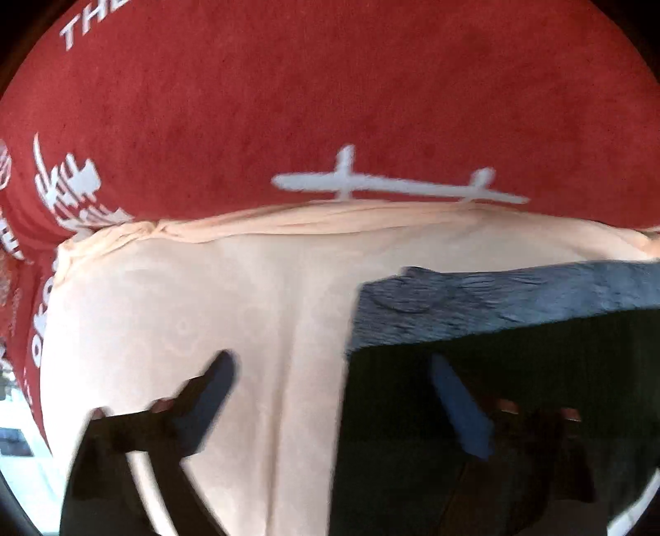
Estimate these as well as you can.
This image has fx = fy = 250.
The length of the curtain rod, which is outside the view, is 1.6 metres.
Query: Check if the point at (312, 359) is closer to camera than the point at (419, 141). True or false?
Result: False
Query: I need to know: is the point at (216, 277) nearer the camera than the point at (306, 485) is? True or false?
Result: False
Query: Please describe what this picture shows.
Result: The picture shows a close view of red printed fabric, pale peach cloth and a dark green cloth with a grey-blue border, with dark gripper parts visible at the lower edge.
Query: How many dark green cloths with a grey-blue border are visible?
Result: One cloth.
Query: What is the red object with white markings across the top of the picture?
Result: It is a piece of red fabric printed with white lettering and designs.
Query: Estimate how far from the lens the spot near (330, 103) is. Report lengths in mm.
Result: 95 mm.
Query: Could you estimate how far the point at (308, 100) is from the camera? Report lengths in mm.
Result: Close to 95 mm.
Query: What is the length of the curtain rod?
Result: The curtain rod is 1.6 metres long.
